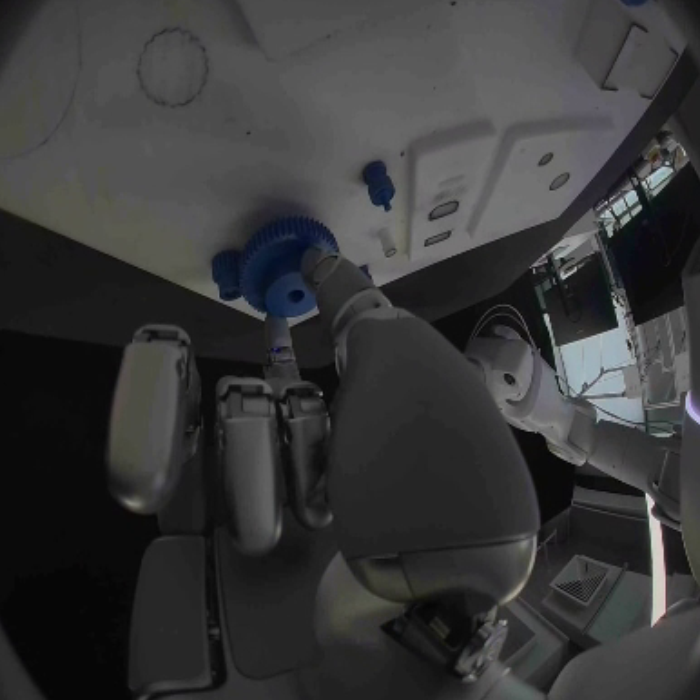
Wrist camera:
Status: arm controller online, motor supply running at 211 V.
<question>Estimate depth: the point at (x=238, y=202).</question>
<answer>0.105 m.</answer>
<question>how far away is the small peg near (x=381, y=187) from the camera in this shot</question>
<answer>0.115 m.</answer>
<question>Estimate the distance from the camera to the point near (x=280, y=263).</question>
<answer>0.135 m.</answer>
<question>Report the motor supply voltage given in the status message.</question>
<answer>The motor supply is running at 211 V.</answer>
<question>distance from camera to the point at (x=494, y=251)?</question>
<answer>0.291 m.</answer>
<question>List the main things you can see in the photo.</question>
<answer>There is a grey robotic hand, a large blue gear, smaller blue parts, a short pale peg, a pale work surface and another robotic arm.</answer>
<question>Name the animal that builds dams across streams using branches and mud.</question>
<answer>The beaver builds dams across streams using branches and mud.</answer>
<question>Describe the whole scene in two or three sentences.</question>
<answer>A grey robotic hand reaches toward a pale work surface and holds a blue toothed gear at its edge. Other small blue parts and a short pale peg are nearby on the surface, which also has raised panels and a scalloped circular outline. Another robotic arm and a bright, cluttered background are visible on the right.</answer>
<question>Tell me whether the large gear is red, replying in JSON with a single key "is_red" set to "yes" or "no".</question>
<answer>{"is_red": "no"}</answer>
